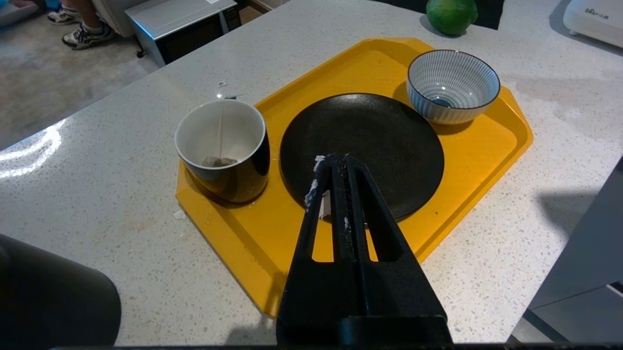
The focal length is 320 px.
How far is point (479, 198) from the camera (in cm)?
37.3
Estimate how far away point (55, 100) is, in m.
1.639
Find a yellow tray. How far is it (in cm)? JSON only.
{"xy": [479, 146], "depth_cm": 43.0}
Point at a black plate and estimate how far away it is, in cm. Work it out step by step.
Position in the image: (362, 150)
Edges: (281, 139), (444, 166)
Span in pixels = √((444 - 281)² + (166 - 139)²) = 165 px
True span ≈ 20.6 cm
Distance = focal length · true span / span in pixels = 320 · 20.6 / 165 = 40.0 cm
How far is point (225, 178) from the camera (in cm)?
30.7
